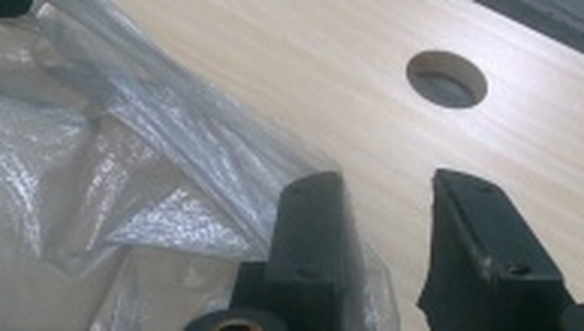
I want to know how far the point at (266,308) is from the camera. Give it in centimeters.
7.6 cm
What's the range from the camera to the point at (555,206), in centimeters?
33.8 cm
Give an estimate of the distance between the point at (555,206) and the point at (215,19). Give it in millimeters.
223 mm
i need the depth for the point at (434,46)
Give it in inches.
16.1 in
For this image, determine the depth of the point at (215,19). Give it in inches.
15.7 in
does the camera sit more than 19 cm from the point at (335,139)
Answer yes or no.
Yes
